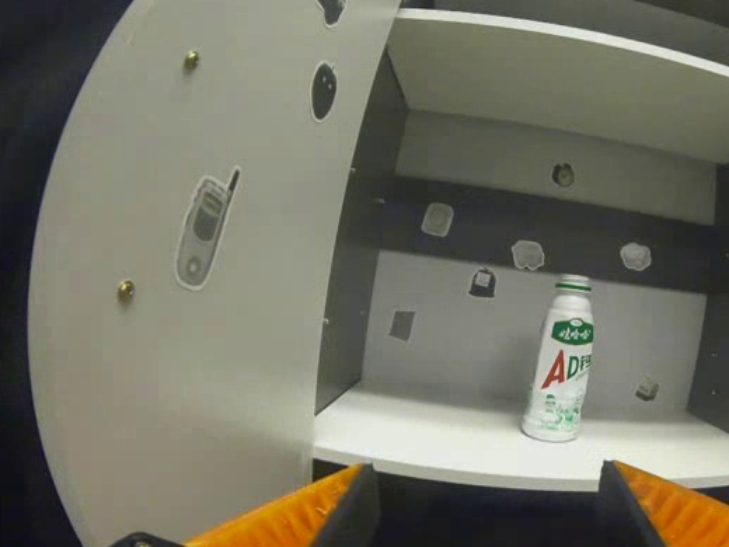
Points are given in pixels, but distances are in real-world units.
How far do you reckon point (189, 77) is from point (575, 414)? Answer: approximately 46.6 cm
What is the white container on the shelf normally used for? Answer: It is normally used for holding a drink.
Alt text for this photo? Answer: A white bottle with a green and red label stands on a shelf decorated with stickers.
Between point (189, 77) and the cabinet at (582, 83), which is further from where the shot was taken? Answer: the cabinet at (582, 83)
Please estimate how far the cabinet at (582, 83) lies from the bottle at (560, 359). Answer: approximately 33.9 cm
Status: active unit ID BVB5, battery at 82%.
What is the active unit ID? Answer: The active unit ID is BVB5.
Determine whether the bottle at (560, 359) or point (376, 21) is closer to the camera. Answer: point (376, 21)
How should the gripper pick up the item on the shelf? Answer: Grip its sides gently, keeping it upright.
